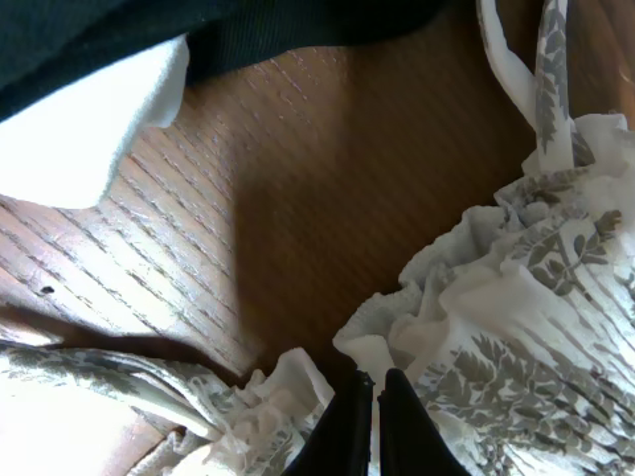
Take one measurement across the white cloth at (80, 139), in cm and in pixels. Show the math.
Real span ≈ 1.7 cm
Edge pixels: (54, 93), (108, 187)
Span in the image = √((108 − 54)² + (187 − 93)²) = 108 px
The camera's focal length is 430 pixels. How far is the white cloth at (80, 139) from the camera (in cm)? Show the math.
Distance from the camera = focal length × real span / span in the image = 430 × 1.7 / 108 = 6.8 cm
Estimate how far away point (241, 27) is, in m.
0.093
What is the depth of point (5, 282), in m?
0.111
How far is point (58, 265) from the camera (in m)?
0.113
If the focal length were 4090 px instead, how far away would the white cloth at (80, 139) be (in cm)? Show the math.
Distance from the camera = focal length × real span / span in the image = 4090 × 1.7 / 108 = 64.4 cm
